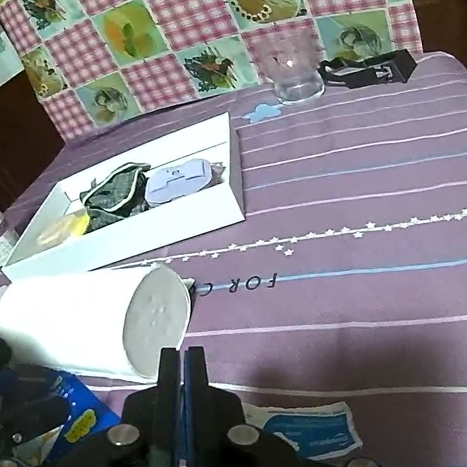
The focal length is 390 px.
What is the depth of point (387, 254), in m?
0.230
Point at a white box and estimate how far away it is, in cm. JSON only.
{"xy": [218, 206], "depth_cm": 32.3}
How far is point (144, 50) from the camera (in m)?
0.624
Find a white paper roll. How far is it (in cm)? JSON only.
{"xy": [99, 322], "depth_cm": 22.1}
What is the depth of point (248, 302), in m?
0.258
